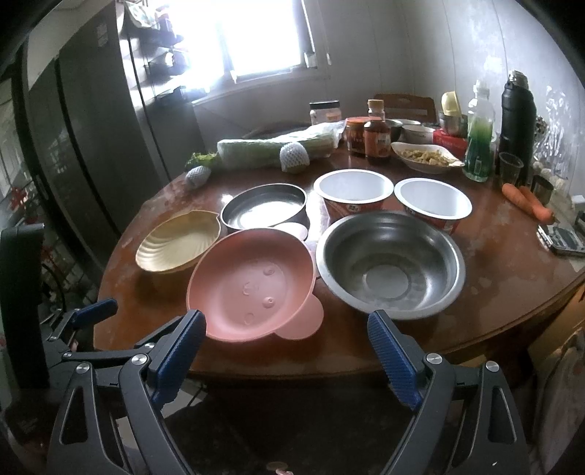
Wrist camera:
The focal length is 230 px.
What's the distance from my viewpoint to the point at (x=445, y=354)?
0.149 meters
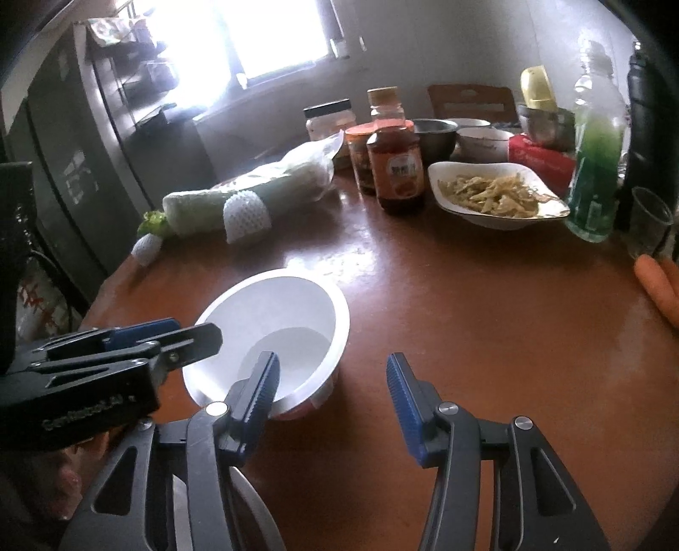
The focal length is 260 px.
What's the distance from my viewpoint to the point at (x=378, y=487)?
0.114 meters
